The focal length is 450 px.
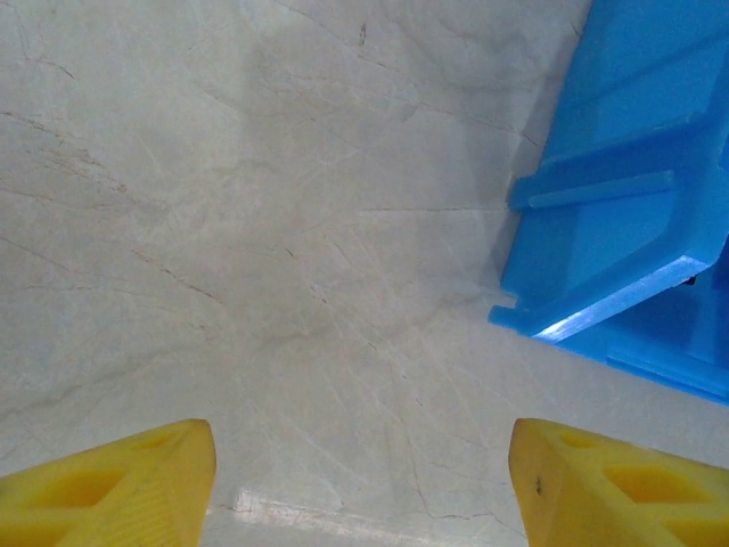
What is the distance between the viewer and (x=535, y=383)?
0.24 metres

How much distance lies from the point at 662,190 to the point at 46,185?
0.752 ft

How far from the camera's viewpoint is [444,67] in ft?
0.72

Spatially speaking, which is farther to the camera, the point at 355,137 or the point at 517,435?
the point at 355,137

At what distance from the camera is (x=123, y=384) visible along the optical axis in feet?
0.64

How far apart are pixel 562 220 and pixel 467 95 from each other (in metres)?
0.08

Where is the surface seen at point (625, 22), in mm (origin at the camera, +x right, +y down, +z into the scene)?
(120, -113, 197)

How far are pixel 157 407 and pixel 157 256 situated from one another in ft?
0.22

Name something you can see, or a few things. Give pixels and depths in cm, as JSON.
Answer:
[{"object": "table", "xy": [229, 228], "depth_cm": 20.1}]

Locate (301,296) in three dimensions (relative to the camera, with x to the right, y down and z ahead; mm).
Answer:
(-26, 10, 210)

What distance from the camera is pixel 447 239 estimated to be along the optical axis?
0.22 metres

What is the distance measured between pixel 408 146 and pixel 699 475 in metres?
0.18

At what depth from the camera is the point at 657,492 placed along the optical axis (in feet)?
0.23

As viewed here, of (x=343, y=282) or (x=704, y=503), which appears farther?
(x=343, y=282)

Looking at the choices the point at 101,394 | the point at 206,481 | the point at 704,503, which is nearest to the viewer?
the point at 704,503

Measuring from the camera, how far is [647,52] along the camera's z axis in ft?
0.57

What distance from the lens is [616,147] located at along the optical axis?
16.7cm

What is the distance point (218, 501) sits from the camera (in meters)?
0.21
